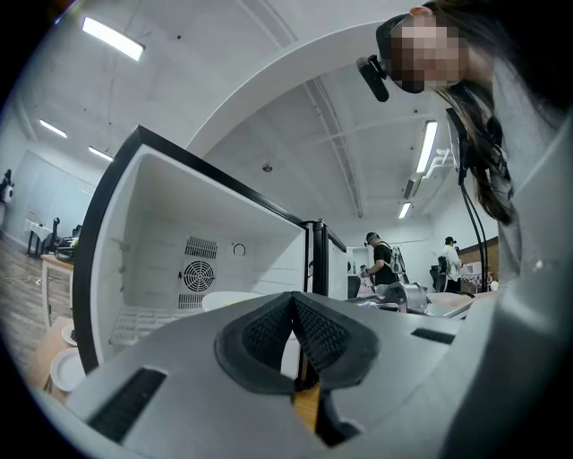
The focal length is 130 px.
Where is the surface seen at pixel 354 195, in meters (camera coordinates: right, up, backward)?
(2.046, 0.995, -3.873)

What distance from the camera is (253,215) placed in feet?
0.881

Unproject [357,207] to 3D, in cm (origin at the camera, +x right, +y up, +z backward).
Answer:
(248.7, 73.1, -447.5)

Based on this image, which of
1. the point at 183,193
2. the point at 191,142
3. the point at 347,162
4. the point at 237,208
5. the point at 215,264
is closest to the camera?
the point at 183,193

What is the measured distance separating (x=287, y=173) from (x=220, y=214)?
3276 millimetres

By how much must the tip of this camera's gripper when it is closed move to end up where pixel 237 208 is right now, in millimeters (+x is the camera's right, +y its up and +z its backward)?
(-101, 90, -130)

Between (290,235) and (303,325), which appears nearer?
(303,325)

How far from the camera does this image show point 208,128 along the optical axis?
0.904m

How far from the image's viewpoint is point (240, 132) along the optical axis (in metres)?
2.216

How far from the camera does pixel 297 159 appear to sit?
2.821 m

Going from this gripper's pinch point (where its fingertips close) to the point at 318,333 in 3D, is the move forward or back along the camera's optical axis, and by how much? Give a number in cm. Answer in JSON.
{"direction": "back", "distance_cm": 3.6}

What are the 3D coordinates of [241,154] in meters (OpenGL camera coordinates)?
(-1.039, 1.638, -2.709)

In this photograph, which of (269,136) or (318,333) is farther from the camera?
(269,136)

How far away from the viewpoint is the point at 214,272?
34.0 centimetres

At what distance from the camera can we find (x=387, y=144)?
2115 mm

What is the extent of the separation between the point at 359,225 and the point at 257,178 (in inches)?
165.30

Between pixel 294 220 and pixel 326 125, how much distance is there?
2.401m

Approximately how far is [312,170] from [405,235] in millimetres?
4201

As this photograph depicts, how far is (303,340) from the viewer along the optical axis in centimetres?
8.7

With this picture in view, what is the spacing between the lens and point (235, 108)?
0.766 metres

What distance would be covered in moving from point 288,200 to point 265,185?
998 mm

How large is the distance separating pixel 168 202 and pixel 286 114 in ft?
8.319

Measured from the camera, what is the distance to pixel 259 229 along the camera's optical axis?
0.354m

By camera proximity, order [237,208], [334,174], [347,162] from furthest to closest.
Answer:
[334,174], [347,162], [237,208]

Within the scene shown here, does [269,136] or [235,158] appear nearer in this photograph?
[269,136]

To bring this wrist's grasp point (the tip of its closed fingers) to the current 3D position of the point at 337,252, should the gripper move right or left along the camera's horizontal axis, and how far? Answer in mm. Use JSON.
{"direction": "right", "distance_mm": 193}

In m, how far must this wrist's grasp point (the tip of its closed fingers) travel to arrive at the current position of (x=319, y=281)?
0.238
